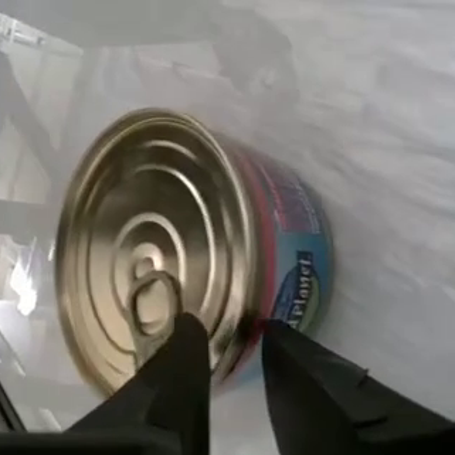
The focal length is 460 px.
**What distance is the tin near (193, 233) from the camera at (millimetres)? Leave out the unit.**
117

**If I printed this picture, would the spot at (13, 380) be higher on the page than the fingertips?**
no

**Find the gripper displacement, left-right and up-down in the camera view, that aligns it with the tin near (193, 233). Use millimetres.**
left 10, then up 20

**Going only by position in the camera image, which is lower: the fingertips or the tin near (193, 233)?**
the fingertips

